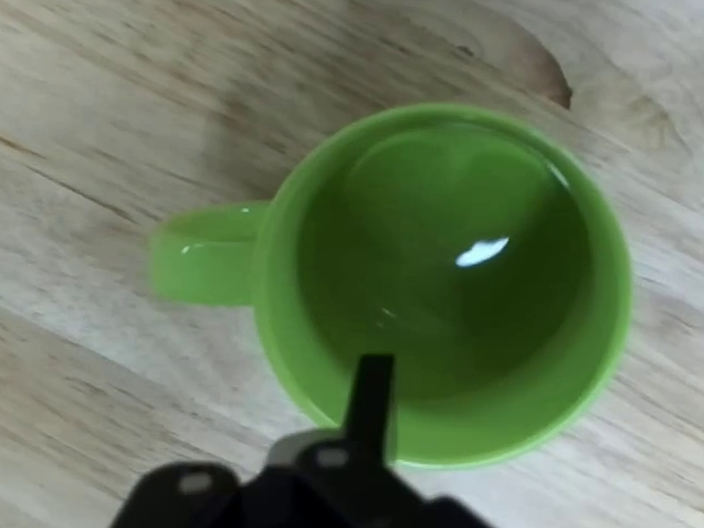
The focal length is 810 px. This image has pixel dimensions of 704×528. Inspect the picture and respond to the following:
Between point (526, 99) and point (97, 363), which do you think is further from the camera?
point (97, 363)

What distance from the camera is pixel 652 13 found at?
0.247m

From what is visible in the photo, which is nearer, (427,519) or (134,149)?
(427,519)

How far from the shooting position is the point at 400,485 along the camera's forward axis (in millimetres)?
109

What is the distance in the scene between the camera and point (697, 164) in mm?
256

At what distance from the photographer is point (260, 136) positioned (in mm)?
274

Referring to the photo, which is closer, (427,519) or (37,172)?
(427,519)

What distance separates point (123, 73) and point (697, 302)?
206 millimetres

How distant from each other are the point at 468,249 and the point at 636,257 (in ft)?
0.215

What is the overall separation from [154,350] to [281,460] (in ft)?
0.608

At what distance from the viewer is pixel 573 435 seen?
0.284m

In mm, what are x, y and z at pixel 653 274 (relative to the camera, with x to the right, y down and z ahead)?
(102, 3, 266)

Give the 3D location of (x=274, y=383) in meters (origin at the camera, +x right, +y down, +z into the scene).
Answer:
(-0.027, 0.044, 0.296)

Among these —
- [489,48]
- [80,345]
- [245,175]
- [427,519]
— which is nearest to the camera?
[427,519]

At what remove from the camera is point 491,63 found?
258 millimetres

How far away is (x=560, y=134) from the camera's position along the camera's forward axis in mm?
260

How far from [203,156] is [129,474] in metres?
0.125

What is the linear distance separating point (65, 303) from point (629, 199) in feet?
0.652

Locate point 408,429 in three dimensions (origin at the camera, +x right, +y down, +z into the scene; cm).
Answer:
(1.4, 4.0, 19.3)

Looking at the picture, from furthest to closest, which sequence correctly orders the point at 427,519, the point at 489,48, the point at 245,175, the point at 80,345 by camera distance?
the point at 80,345
the point at 245,175
the point at 489,48
the point at 427,519

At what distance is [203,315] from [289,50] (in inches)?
3.79

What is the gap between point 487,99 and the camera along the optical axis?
261mm

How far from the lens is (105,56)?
275 mm
